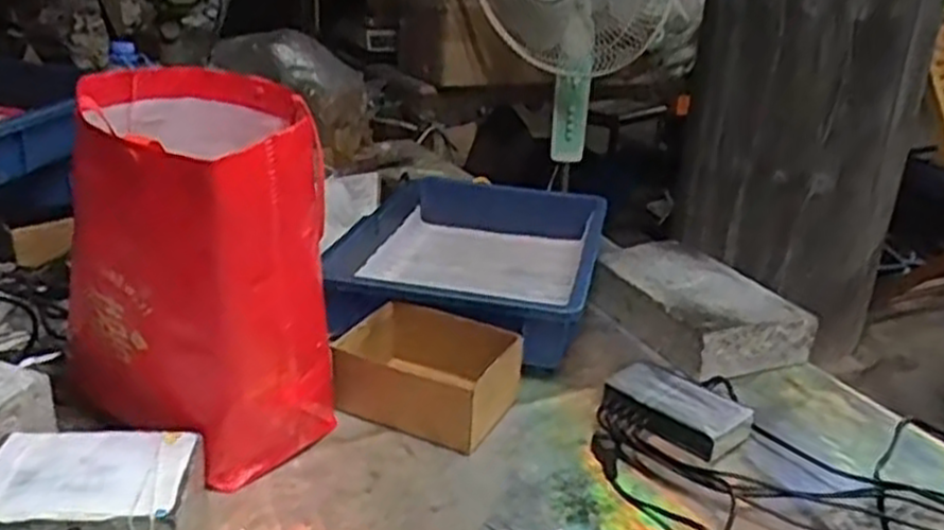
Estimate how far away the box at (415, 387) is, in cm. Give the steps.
Endpoints: (331, 342), (513, 403)
Actual span ≈ 18.5 cm
Span in the image = sqrt((513 - 331)^2 + (403 - 342)^2) = 192 px
Focal length ≈ 840 px
Depth = focal length * actual span / span in the image = 840 * 18.5 / 192 = 80.9 cm
